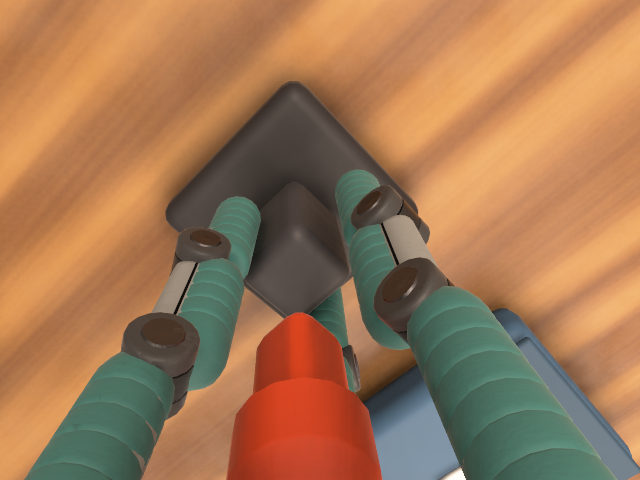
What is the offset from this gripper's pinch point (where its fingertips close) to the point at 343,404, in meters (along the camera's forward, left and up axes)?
(-0.079, -0.009, -0.027)

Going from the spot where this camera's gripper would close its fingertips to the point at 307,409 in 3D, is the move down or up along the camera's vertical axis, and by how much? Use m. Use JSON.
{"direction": "down", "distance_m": 0.026}

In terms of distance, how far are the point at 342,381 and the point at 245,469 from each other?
0.032 m

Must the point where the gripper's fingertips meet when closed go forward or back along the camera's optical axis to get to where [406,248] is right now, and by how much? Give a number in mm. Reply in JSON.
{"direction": "back", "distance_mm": 58}

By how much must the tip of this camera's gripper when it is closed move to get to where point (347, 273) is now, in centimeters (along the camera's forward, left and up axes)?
(-1.0, -1.4, -0.7)

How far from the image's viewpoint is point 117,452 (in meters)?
0.074

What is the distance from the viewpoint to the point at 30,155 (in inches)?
7.87

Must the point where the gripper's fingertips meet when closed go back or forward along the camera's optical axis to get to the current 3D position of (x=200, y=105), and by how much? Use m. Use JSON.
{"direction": "forward", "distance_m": 0.029}

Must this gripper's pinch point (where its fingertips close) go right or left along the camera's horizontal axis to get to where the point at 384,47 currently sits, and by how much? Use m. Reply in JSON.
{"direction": "right", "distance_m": 0.030}

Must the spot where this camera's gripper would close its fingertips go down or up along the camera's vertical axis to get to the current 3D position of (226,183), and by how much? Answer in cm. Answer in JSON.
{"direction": "up", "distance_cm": 2.6}

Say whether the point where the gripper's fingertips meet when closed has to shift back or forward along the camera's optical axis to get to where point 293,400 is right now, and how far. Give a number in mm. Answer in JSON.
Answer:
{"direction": "back", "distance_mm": 81}

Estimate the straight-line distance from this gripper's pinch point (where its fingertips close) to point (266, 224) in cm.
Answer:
1.7

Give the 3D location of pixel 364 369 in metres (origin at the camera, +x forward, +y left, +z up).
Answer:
(0.257, -0.024, -0.069)

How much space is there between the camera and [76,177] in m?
0.205

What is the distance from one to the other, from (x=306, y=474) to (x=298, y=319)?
4.4 centimetres

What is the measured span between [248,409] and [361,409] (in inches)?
0.84

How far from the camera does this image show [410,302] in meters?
0.088

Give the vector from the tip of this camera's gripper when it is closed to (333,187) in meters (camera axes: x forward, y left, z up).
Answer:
(0.028, -0.010, 0.025)

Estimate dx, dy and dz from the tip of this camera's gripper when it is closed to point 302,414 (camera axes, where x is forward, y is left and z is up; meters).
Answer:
(-0.084, -0.002, -0.026)

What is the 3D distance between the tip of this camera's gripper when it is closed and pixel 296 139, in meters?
0.046
